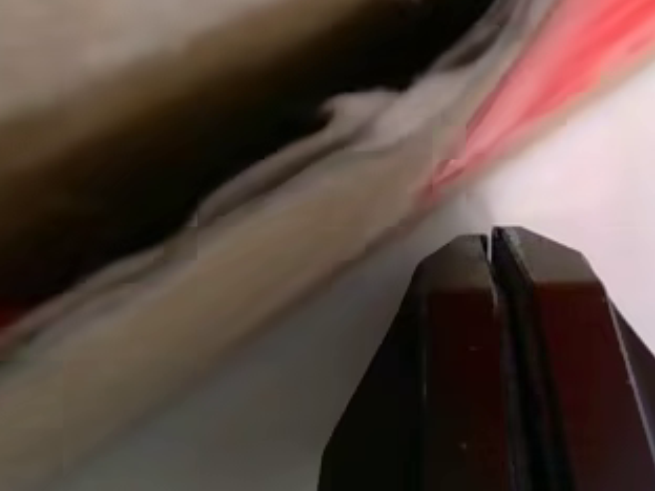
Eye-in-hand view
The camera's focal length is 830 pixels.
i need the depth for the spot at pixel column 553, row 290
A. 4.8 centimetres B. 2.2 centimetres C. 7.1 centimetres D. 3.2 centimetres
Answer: C
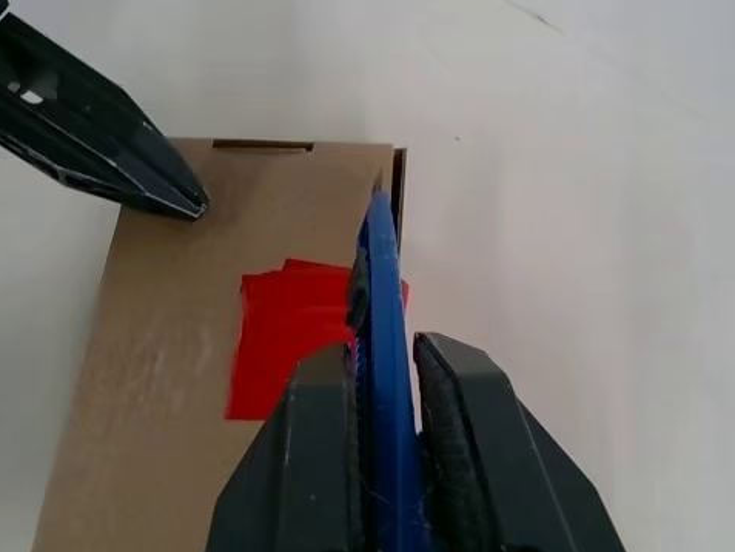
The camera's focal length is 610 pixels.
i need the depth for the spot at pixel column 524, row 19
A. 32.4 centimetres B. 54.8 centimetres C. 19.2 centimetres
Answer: A
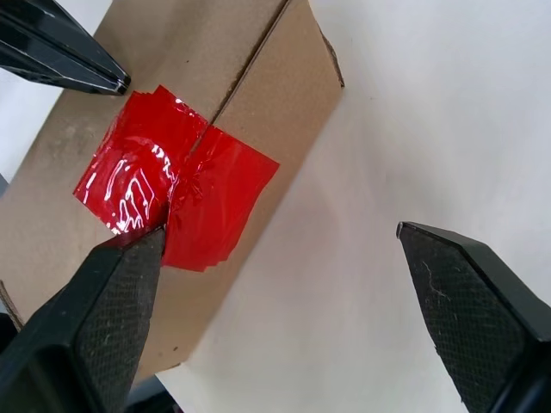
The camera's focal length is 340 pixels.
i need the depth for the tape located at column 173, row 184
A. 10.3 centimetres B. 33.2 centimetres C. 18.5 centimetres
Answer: A
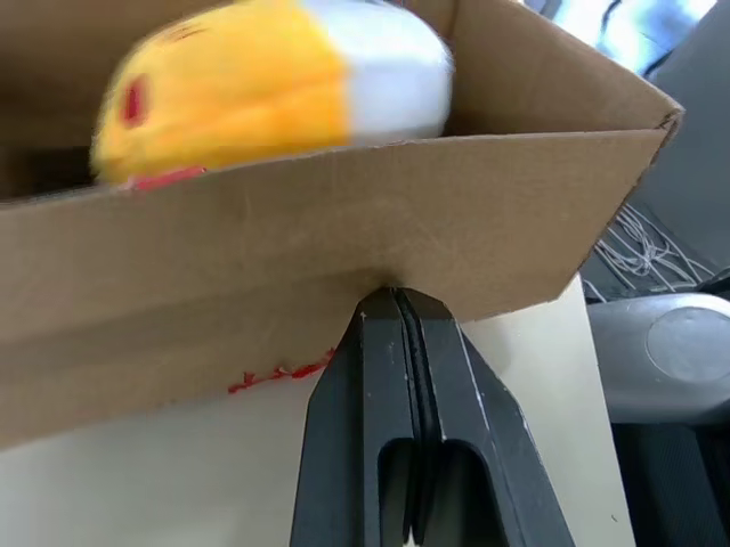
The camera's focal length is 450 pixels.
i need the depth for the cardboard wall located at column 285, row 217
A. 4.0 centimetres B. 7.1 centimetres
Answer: B
